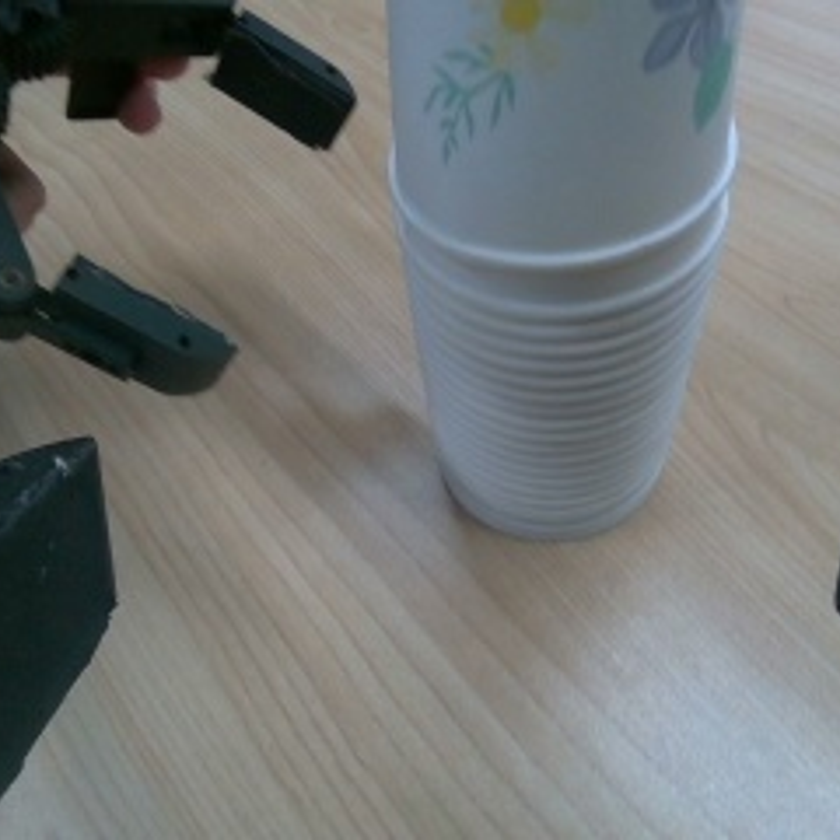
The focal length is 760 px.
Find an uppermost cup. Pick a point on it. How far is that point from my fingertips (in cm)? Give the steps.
Where the fingertips would meet: pixel (464, 477), depth ≈ 11.2 cm
Uppermost cup: pixel (558, 96), depth ≈ 11.6 cm
Ahead = object depth - fingertip depth = 11.6 - 11.2 = 0.4 cm
Right of the fingertips ≈ 1.5 cm
Down from the fingertips ≈ -5.8 cm
Total distance = sqrt(ahead^2 + right^2 + down^2) = sqrt(0.4^2 + 1.5^2 + (-5.8)^2) = 6.0 cm
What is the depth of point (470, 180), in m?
0.135
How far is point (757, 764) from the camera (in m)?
0.187
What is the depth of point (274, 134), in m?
0.373
